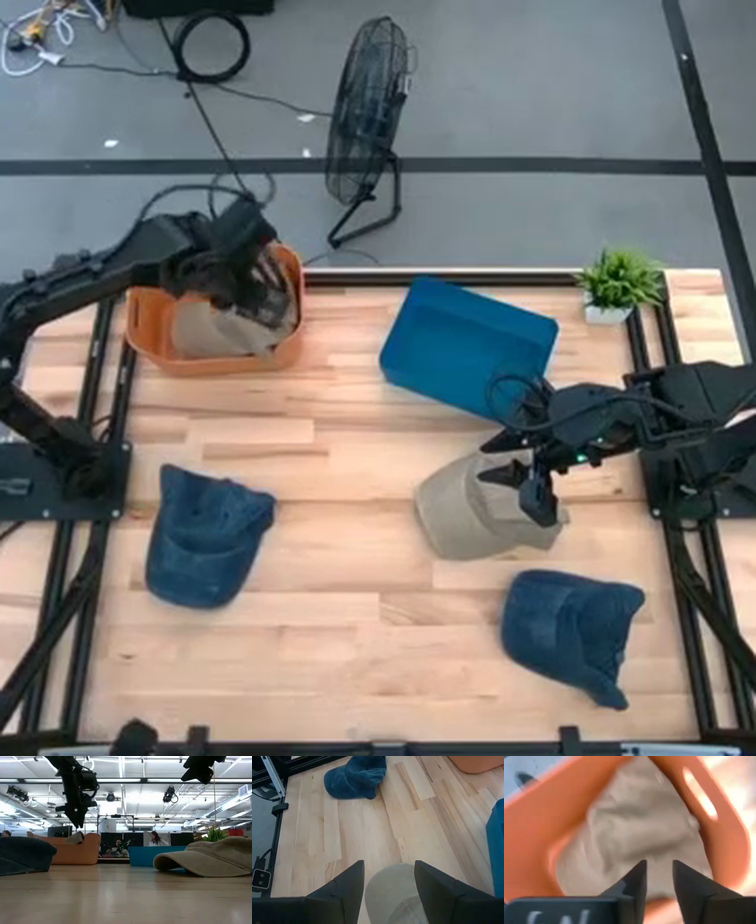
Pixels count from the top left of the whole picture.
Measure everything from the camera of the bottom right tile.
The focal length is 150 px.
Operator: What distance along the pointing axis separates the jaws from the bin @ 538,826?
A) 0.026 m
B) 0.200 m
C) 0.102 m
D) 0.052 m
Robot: C
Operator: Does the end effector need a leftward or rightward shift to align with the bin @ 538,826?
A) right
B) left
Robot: B
